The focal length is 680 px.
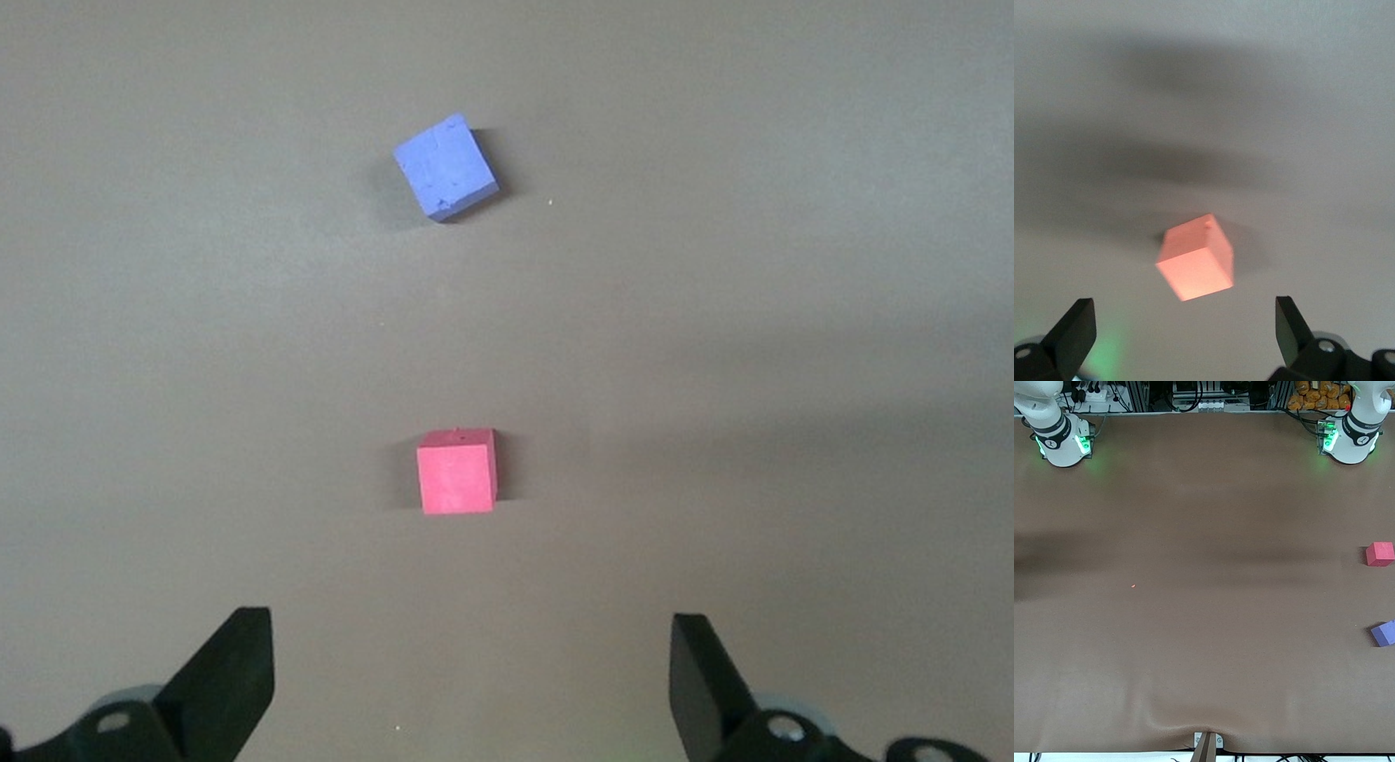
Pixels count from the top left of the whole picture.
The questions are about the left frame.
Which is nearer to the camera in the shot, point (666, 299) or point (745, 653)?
point (666, 299)

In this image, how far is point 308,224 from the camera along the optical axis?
0.603 m

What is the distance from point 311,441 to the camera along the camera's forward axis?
63.4cm

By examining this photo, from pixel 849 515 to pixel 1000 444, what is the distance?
0.484 feet

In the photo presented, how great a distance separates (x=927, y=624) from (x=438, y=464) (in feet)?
1.616

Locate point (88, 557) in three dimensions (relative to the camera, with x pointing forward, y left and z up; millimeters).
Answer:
(664, 414, -173)

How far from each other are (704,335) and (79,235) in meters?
0.570

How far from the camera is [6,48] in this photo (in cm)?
59.1

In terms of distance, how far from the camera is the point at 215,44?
582 millimetres

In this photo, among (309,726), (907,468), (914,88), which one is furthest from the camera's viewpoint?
(309,726)

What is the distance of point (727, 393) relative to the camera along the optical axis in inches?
23.96

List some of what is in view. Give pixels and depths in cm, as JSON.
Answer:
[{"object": "pinkish-red cube", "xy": [460, 471], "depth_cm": 57.1}, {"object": "lavender cube", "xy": [444, 164], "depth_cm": 53.1}]

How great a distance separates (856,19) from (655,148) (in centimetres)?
19.0

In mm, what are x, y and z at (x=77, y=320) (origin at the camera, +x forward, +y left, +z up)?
(626, 397, 55)

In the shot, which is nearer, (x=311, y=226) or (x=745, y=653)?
(x=311, y=226)

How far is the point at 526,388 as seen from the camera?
61.7cm

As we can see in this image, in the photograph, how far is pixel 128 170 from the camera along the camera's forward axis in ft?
1.977

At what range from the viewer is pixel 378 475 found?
25.07 inches
